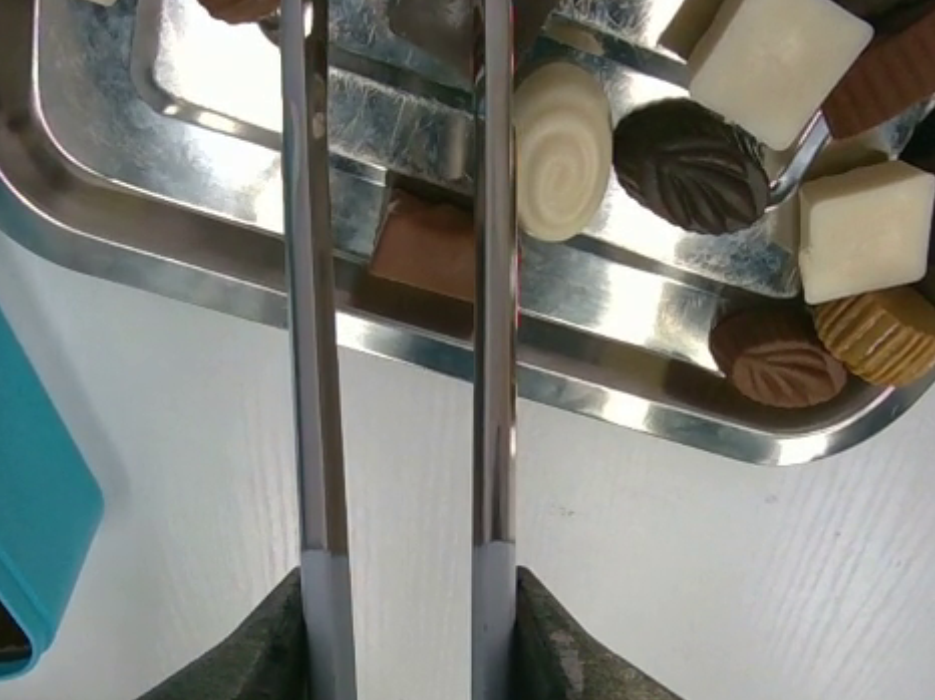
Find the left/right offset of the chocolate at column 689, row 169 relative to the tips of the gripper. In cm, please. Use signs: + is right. 6.1
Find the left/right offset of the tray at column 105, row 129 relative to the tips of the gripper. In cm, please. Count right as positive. -7.2
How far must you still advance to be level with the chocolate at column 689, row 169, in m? 0.093
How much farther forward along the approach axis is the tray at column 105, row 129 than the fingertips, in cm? 11.1
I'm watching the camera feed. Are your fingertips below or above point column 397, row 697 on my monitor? above
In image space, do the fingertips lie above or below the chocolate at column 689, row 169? below
